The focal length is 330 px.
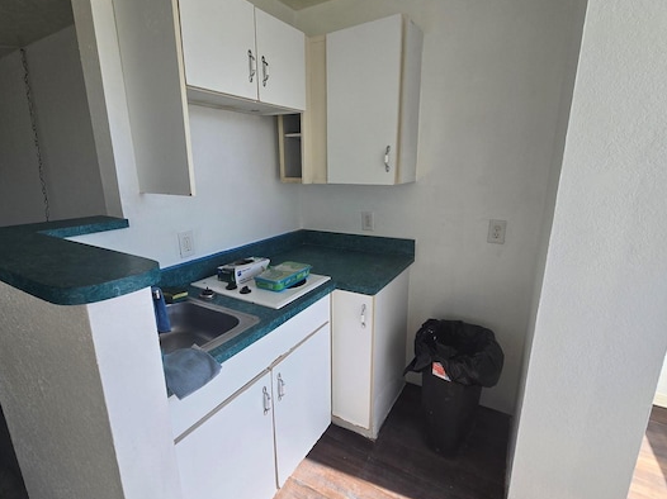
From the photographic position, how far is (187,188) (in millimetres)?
1187

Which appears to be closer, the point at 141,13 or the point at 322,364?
the point at 141,13

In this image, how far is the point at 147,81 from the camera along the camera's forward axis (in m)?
1.16

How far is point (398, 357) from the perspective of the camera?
6.56 feet

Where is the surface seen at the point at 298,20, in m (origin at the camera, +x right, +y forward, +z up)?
(-0.22, 1.97, 1.40)

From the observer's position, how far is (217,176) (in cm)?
168

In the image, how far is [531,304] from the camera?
61.5 inches

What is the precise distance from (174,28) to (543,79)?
1.53 m

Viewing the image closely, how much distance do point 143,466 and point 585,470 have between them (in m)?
1.41

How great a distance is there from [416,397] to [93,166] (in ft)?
8.84

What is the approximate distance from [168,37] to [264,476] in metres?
1.66

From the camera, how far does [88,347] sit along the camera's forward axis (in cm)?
58

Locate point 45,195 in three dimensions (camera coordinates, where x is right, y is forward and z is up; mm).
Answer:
(-2513, 2764, 469)

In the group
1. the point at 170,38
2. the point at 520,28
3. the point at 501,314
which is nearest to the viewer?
the point at 170,38

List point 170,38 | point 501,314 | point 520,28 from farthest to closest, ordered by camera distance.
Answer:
point 501,314 → point 520,28 → point 170,38

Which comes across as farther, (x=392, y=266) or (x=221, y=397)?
(x=392, y=266)

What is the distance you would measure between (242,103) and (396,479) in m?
1.85

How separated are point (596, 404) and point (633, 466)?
22 centimetres

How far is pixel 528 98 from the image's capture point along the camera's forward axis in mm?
1539

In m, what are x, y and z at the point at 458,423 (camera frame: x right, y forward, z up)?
(0.59, 1.60, -0.83)

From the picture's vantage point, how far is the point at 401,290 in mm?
1891

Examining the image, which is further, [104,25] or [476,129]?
[476,129]

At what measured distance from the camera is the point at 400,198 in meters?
1.93
